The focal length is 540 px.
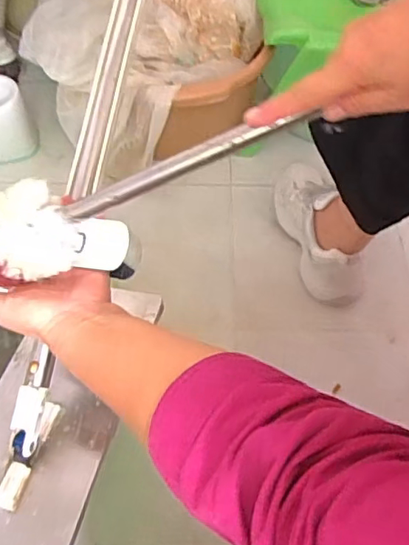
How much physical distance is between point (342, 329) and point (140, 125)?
471mm

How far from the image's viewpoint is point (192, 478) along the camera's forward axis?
31.9 centimetres

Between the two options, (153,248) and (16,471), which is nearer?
(16,471)

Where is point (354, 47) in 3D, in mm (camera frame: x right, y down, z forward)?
(101, -152, 351)

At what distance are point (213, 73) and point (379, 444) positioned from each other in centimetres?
72.4

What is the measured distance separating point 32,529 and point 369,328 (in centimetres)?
57.0

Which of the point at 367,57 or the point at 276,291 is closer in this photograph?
the point at 367,57

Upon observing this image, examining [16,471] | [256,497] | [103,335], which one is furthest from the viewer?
[16,471]

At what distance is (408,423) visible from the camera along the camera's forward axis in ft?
2.548

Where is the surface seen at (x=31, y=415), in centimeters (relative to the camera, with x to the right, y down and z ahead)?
(-16.9, 13.9, 54.4)

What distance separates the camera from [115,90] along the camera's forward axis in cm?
61.9

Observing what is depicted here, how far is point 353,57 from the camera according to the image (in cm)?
35.1

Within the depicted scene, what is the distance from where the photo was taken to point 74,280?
49.6 centimetres

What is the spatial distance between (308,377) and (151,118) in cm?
48.5

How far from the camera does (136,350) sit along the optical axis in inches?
15.25

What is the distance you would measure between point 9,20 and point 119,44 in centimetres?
62.5

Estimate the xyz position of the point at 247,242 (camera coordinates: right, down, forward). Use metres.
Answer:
(0.078, -0.055, 0.972)

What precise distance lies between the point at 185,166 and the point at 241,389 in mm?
189

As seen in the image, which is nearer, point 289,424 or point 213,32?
point 289,424

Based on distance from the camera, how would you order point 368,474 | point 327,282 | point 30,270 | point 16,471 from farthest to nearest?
point 327,282, point 16,471, point 30,270, point 368,474

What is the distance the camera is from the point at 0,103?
99.0 cm

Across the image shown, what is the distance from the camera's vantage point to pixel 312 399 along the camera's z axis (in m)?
0.326

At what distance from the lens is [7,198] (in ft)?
1.526
